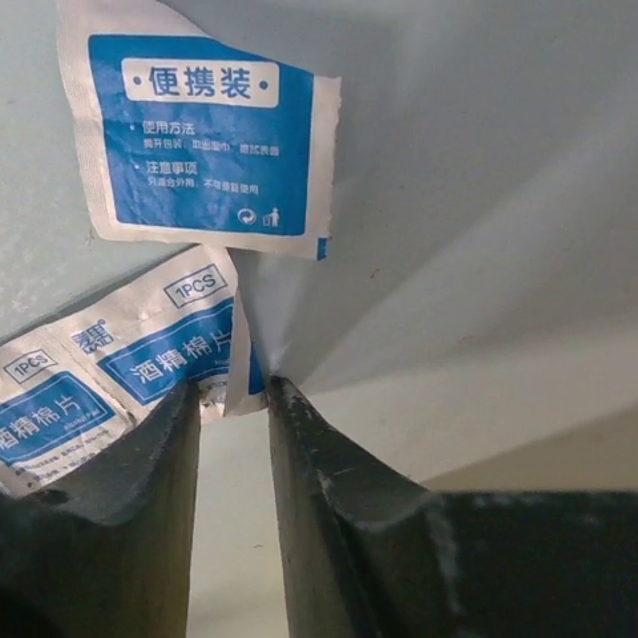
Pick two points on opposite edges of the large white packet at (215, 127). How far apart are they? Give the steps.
True span ~ 4.8 cm
Opposite edges: (74, 114), (334, 138)
Span in the image = sqrt((334 - 74)**2 + (138 - 114)**2) = 261 px
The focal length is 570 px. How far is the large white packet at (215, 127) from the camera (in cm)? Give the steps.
Distance from the camera = focal length * true span / span in the image = 570 * 4.8 / 261 = 10.5 cm
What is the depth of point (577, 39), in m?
0.097
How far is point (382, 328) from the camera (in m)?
0.136
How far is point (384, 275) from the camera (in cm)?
12.7
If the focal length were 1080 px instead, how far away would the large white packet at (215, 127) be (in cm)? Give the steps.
Distance from the camera = focal length * true span / span in the image = 1080 * 4.8 / 261 = 19.9 cm
